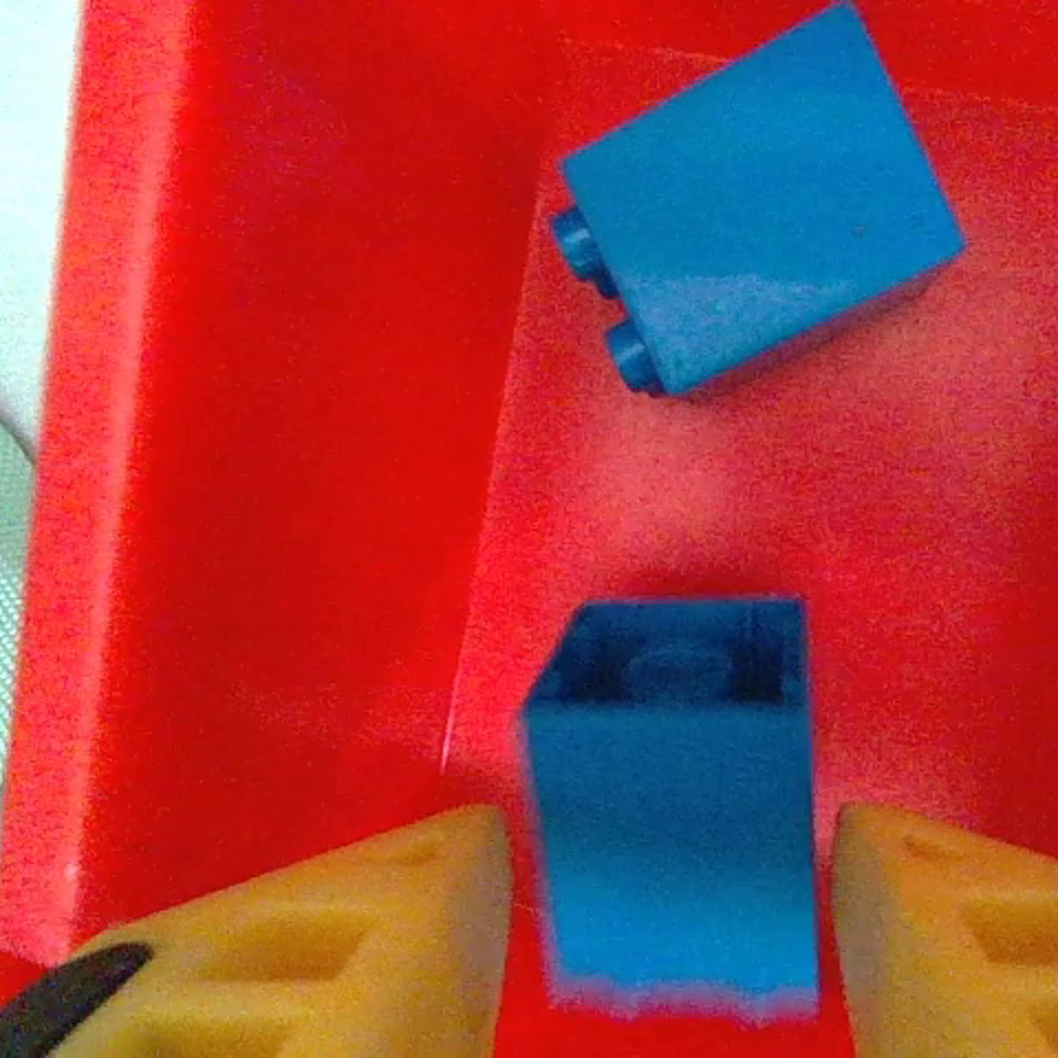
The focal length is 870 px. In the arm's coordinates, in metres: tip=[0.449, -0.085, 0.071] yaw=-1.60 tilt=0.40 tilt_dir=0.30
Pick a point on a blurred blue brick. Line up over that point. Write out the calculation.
Blurred blue brick: at (675, 818)
Where the gripper would land: (673, 839)
Gap right in the picture ≈ 0.001 m
Gap up in the picture ≈ 0.003 m
Picture right, in the arm's axes = (cos(yaw), sin(yaw)) = (cos(-1.60), sin(-1.60)) = (-0.029, -1.000)
Picture up, in the arm's axes = (-sin(yaw), cos(yaw)) = (1.000, -0.029)
Move = gap right * picture right + gap up * picture up = 0.001 * (-0.029, -1.000) + 0.003 * (1.000, -0.029) = (0.003, -0.001) m
New position = tip + move = (0.449, -0.085) + (0.003, -0.001) = (0.452, -0.086) m
Distance to move = sqrt(0.003^2 + (-0.001)^2) = 0.003 m
Lined up to begin with (within 0.02 m)? 0.003 < 0.02, so yes
